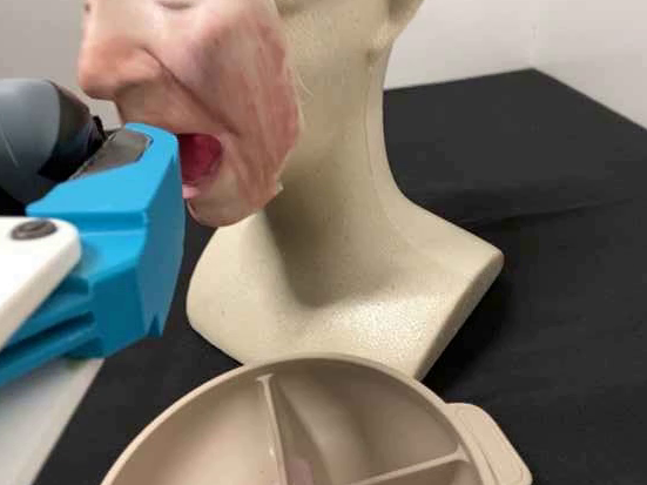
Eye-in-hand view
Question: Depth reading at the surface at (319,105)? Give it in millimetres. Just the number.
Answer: 264

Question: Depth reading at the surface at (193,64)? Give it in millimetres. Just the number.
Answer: 216

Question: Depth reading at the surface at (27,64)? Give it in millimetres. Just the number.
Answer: 870

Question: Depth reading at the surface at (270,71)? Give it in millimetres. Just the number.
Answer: 229

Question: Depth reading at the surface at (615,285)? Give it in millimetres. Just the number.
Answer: 372

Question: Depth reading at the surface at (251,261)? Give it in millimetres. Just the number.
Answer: 356

